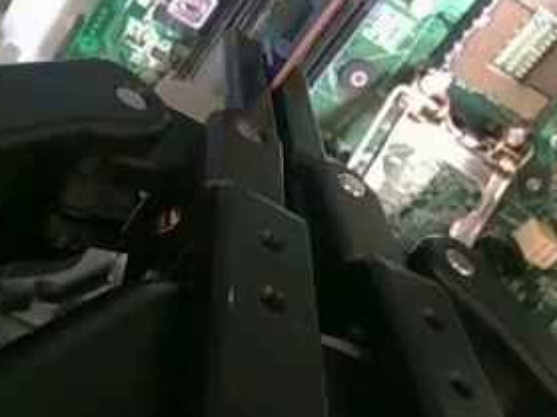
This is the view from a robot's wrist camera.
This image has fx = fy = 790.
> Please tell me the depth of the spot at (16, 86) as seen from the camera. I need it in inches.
about 3.8 inches
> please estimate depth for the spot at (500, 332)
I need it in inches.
about 4.2 inches
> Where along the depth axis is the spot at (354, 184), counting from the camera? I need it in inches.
about 5.1 inches
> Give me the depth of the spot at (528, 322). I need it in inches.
about 4.5 inches
